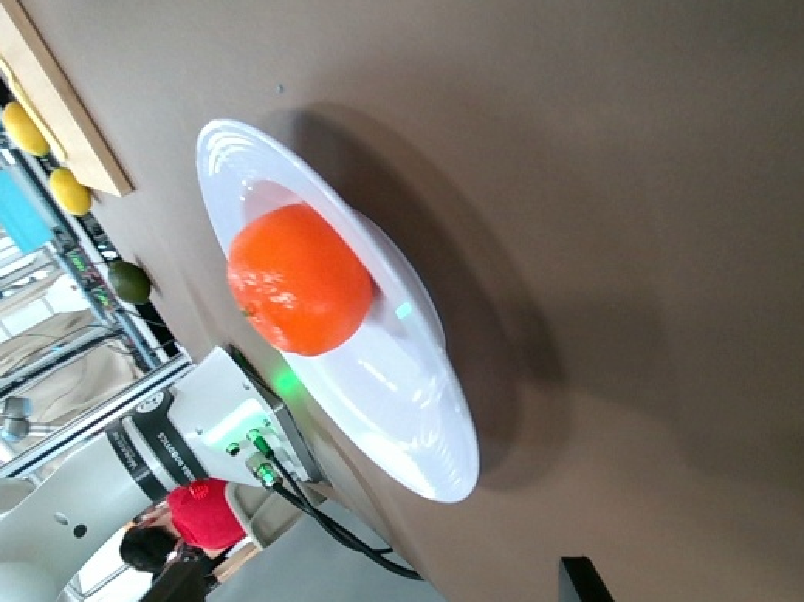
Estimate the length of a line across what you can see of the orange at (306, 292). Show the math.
True size ≈ 7.1 cm
Edges: (250, 222), (344, 339)
Size in pixels = sqrt((344 - 250)^2 + (339 - 222)^2) = 150 px
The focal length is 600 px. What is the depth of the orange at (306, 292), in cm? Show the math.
Distance from the camera = focal length * true size / size in pixels = 600 * 7.1 / 150 = 28.4 cm
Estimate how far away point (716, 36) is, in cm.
12.1
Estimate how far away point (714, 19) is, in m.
0.120
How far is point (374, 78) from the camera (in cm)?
21.8
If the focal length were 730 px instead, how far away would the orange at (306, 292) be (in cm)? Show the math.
Distance from the camera = focal length * true size / size in pixels = 730 * 7.1 / 150 = 34.6 cm
